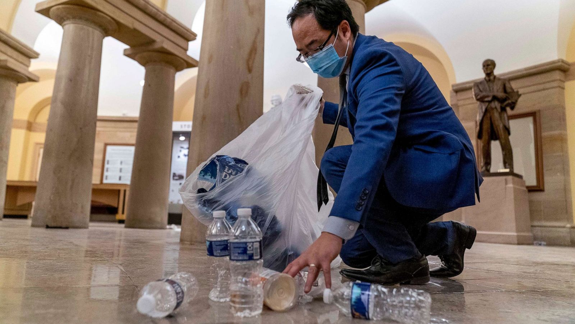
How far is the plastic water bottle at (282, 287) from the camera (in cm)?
113.6
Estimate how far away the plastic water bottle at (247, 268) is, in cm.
115.1
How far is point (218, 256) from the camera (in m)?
1.34
